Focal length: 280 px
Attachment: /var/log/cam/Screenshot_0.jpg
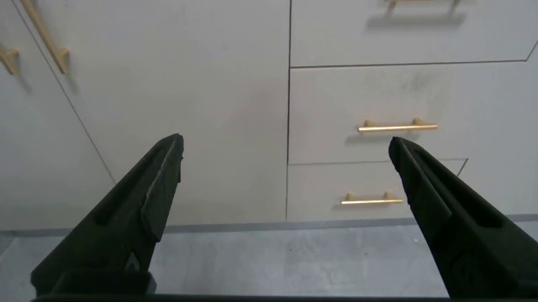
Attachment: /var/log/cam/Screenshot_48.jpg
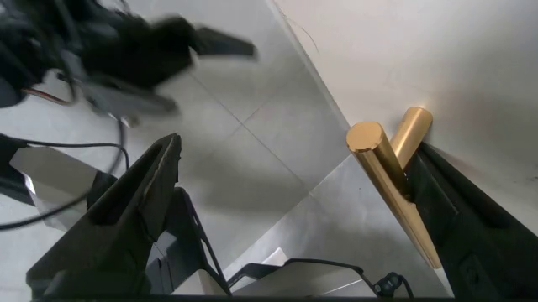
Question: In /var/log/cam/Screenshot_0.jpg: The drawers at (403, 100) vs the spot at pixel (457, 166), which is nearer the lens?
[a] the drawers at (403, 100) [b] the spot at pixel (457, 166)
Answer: [a] the drawers at (403, 100)

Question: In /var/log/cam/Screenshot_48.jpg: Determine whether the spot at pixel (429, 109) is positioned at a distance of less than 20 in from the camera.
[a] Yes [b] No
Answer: [a] Yes

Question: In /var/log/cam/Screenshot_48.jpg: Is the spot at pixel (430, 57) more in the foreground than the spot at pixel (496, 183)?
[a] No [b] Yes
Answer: [b] Yes

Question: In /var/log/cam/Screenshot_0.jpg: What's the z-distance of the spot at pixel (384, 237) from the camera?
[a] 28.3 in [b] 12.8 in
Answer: [a] 28.3 in

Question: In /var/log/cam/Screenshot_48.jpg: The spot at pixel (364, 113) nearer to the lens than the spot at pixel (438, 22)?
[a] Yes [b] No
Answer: [b] No

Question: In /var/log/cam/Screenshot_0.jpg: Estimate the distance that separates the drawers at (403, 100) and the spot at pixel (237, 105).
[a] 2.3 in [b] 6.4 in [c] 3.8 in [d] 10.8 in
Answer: [d] 10.8 in

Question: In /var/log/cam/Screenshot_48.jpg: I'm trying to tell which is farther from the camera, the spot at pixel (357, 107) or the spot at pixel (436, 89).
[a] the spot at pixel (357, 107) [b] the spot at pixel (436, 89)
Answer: [a] the spot at pixel (357, 107)

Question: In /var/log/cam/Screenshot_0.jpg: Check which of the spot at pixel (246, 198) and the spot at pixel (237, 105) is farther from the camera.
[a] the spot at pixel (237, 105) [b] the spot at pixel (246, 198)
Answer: [b] the spot at pixel (246, 198)

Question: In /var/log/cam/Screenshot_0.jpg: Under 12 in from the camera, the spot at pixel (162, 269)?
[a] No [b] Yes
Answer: [a] No

